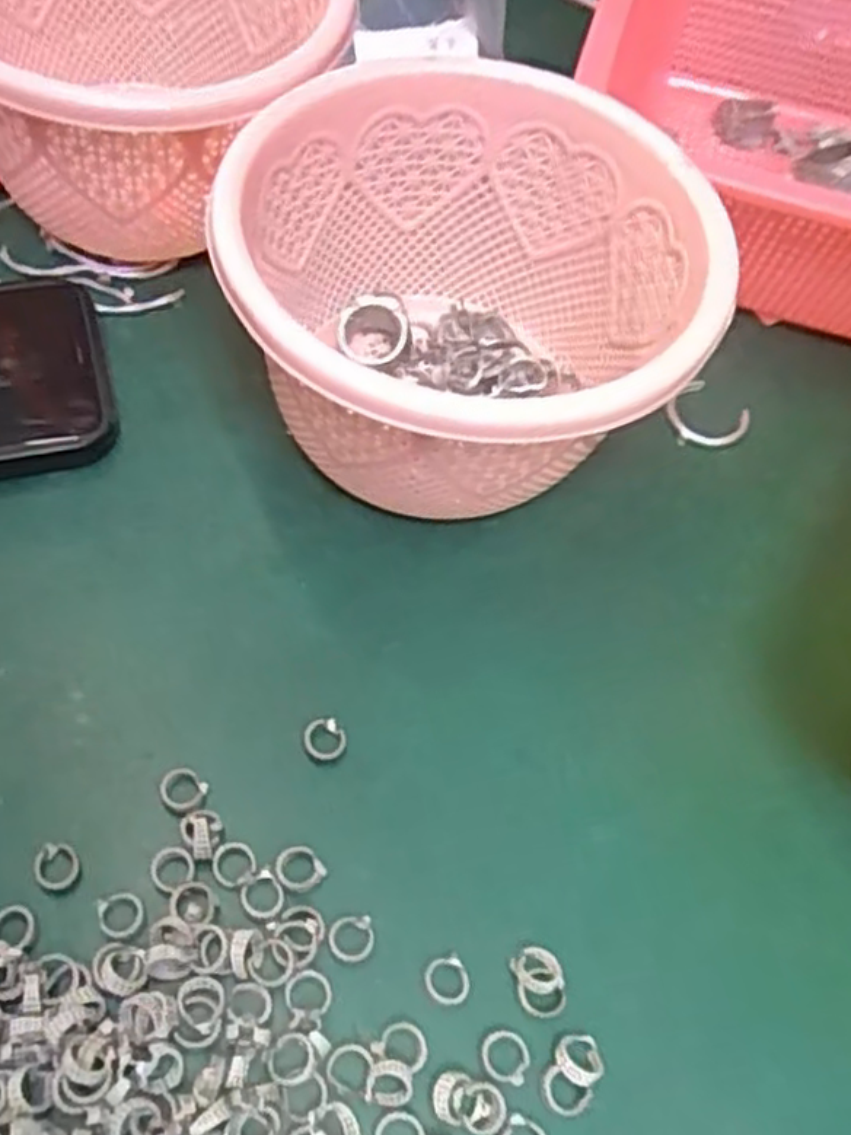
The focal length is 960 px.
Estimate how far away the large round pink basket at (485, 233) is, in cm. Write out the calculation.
Edge pixels: (212, 269), (739, 269)
Real span ≈ 17.4 cm
Span in the image = 739 − 212 = 527 px
Depth = focal length × real span ÷ span in the image = 960 × 17.4 ÷ 527 = 31.7 cm
